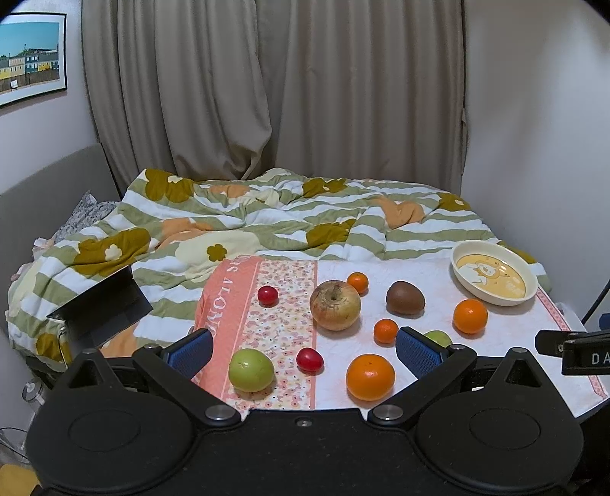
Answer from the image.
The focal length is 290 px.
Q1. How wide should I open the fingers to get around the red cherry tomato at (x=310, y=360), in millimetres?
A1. 35 mm

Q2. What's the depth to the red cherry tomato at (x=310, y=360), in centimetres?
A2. 34.3 cm

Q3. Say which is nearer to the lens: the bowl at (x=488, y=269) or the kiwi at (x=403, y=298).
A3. the kiwi

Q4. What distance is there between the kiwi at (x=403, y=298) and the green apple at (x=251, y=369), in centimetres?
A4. 24.8 cm

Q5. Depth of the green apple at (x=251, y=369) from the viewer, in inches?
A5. 12.1 in

